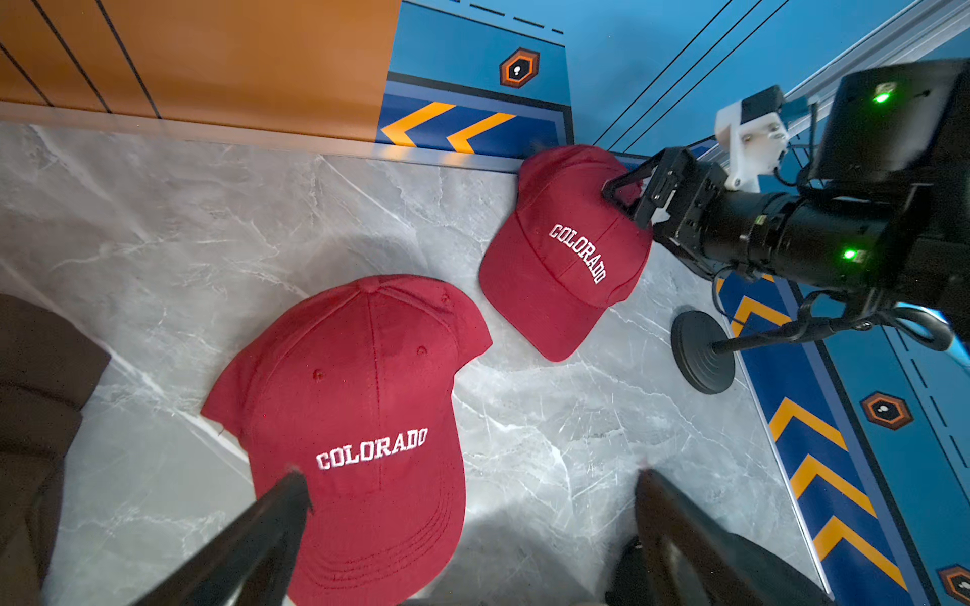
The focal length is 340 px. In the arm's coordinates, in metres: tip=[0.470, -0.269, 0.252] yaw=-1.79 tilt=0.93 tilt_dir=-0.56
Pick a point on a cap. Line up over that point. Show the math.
Cap: at (331, 398)
Where the gripper would land: (376, 463)
Error right in the image ≈ -0.036 m
Error up in the image ≈ 0.037 m
Image right, in the arm's axes = (cos(yaw), sin(yaw)) = (cos(-1.79), sin(-1.79)) = (-0.217, -0.976)
Image up, in the arm's axes = (-sin(yaw), cos(yaw)) = (0.976, -0.217)
Move = error right · image right + error up · image up = -0.036 · (-0.217, -0.976) + 0.037 · (0.976, -0.217) = (0.044, 0.027) m
Target = tip + move = (0.470, -0.269) + (0.044, 0.027) = (0.514, -0.242) m
Distance to move = √(0.044² + 0.027²) = 0.052 m
Lined up before moving (within 0.02 m)? 0.052 ≥ 0.02, so no
